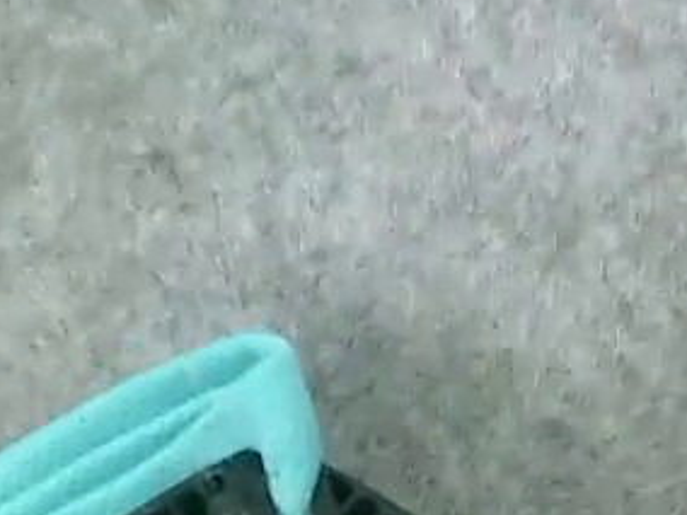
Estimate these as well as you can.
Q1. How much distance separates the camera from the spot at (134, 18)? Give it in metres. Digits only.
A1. 0.175

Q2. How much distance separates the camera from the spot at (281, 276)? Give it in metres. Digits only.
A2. 0.177

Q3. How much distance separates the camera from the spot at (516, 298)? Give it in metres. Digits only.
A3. 0.184

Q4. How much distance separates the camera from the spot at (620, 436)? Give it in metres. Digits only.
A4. 0.186

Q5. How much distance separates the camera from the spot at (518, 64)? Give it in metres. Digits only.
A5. 0.186

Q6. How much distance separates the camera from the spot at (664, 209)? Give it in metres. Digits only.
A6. 0.189

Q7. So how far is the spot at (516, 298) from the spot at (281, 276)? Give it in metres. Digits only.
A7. 0.040

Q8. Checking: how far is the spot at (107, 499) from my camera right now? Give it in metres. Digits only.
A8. 0.149

